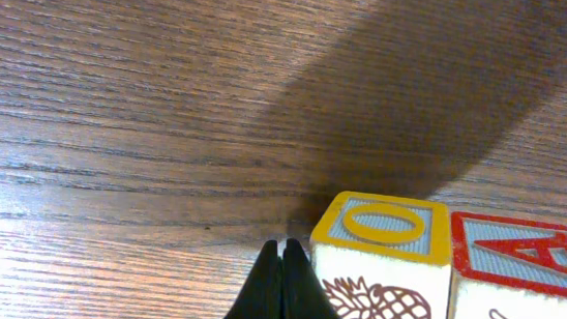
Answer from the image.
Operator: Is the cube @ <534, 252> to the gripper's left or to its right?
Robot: Going by the photo, right.
